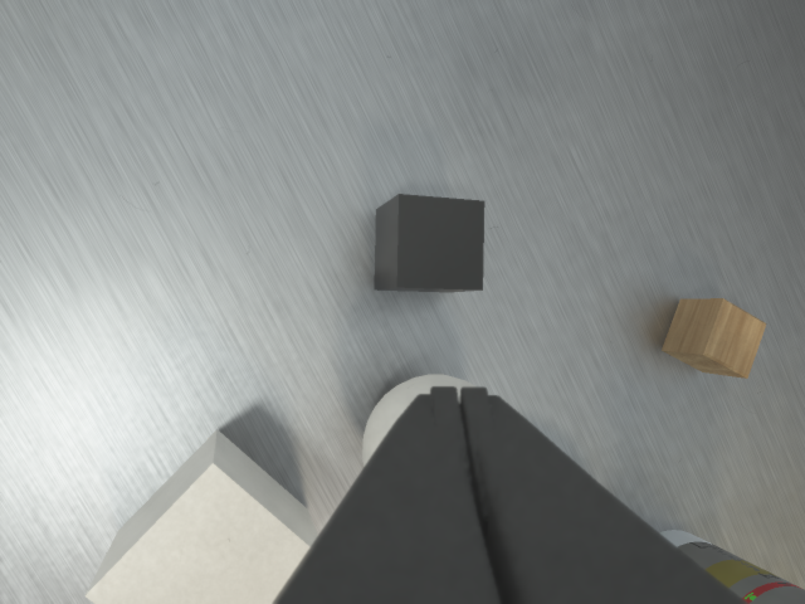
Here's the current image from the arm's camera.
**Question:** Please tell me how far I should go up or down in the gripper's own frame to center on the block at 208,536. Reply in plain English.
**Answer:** The TCP, moving up or down in the tool frame to center on the block at 208,536, needs to go 0.075 m down.

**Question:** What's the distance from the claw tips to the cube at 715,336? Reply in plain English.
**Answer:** From the end effector fingertips to the cube at 715,336 it is 0.199 m.

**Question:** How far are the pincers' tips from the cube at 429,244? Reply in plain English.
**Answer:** Right now, the cube at 429,244 is 0.111 m from the gripper tips.

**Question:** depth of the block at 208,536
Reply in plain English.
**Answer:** The estimated depth of the block at 208,536 from the camera is 0.171 m.

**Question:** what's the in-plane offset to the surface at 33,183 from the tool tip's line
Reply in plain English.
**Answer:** To line the gripper up with the surface at 33,183, it should move 0.142 m to the left and 0.013 m up.

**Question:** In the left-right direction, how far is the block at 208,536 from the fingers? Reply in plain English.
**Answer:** Lining my fingers up with the block at 208,536 takes a sideways move of 0.069 m to the left.

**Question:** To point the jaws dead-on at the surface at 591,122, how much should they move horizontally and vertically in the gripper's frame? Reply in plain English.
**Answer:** For the TCP to aim directly at the surface at 591,122, the required in-plane correction is 0.082 m to the right and 0.022 m up.

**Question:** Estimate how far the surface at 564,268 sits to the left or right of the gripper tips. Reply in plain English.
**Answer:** Relative to the jaws, the side-to-side position of the surface at 564,268 is 0.067 m to the right.

